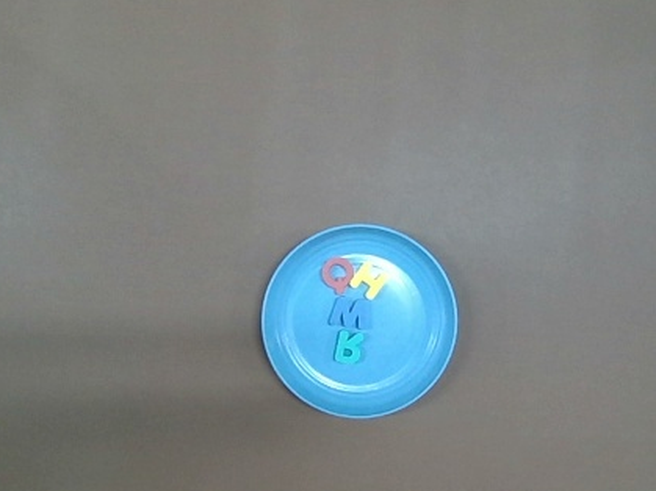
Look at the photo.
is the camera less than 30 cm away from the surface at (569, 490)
no

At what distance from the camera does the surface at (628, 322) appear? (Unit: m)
Close to 0.619 m.

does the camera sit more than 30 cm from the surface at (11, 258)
yes

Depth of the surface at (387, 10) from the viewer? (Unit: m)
0.633 m or so.

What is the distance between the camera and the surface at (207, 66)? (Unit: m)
The depth is 0.639 m.

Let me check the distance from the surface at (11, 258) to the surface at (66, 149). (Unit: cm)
Roughly 12.7 cm.

